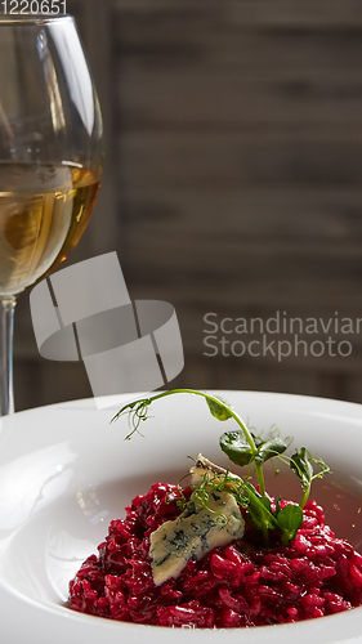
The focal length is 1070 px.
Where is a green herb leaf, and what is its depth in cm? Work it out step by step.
Location: (290, 522)
Opposite edges: (285, 544), (293, 505)
Size in the image = √((293 - 285)² + (544 - 505)²) = 40 px
Actual size ≈ 1.5 cm
Distance = focal length · actual size / size in the image = 1070 · 1.5 / 40 = 40.1 cm
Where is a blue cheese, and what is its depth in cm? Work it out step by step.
Location: (195, 535)
Opposite edges: (152, 566), (236, 504)
Size in the image = √((236 - 152)² + (566 - 504)²) = 104 px
Actual size ≈ 4.1 cm
Distance = focal length · actual size / size in the image = 1070 · 4.1 / 104 = 42.2 cm
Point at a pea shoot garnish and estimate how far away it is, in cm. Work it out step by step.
Location: (244, 456)
Opposite edges: (138, 399), (303, 505)
Size in the image = √((303 - 138)² + (505 - 399)²) = 196 px
Actual size ≈ 7.9 cm
Distance = focal length · actual size / size in the image = 1070 · 7.9 / 196 = 43.1 cm
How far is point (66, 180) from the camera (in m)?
0.44
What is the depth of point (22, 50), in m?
0.42
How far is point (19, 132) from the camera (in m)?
0.42
